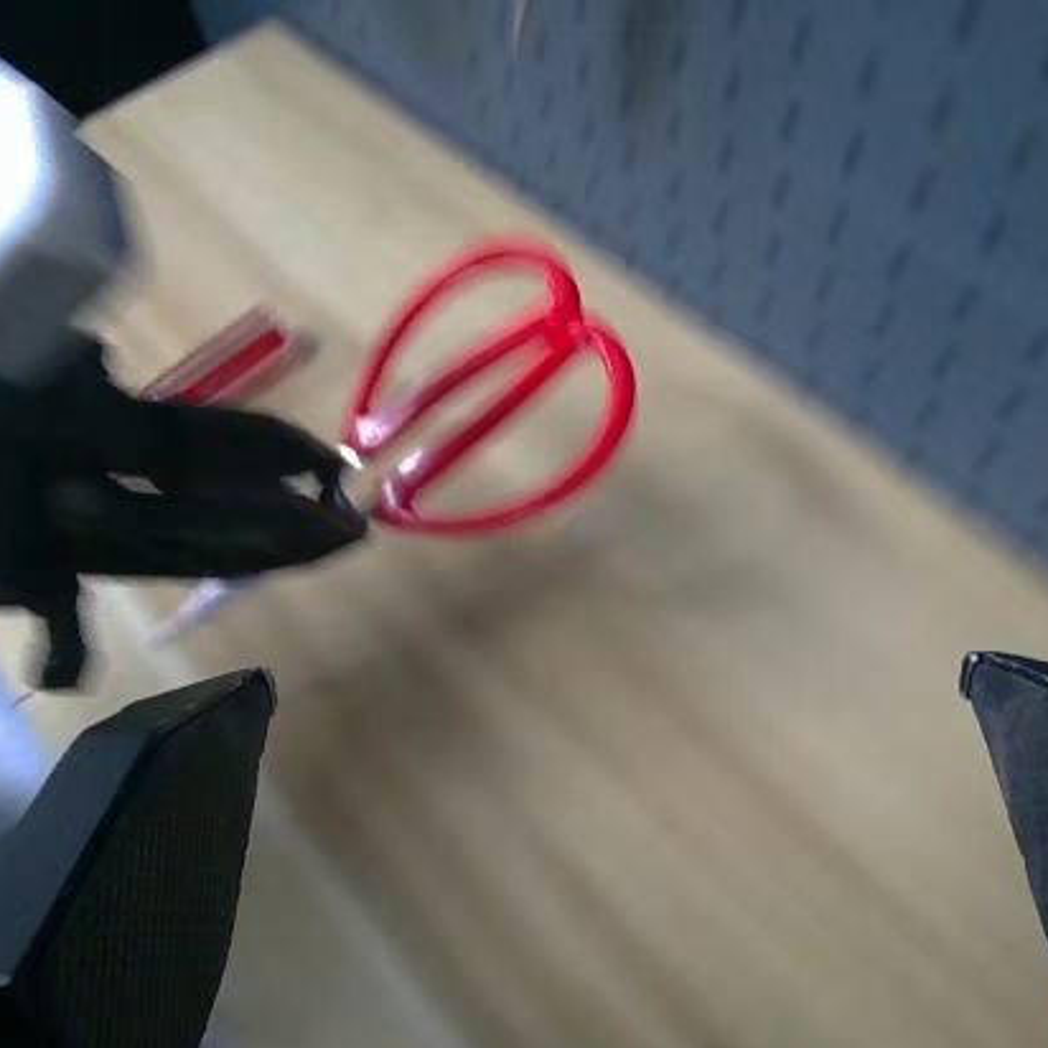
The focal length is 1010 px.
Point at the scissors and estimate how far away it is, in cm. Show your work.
Position in the image: (558, 331)
Edge pixels: (374, 481), (595, 318)
Size in the image = √((595 − 374)² + (481 − 318)²) = 275 px
True size ≈ 7.7 cm
Distance = focal length × true size ÷ size in the image = 1010 × 7.7 ÷ 275 = 28.3 cm
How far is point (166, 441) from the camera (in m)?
0.259
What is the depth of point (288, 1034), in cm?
28.9
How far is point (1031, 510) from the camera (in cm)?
31.6
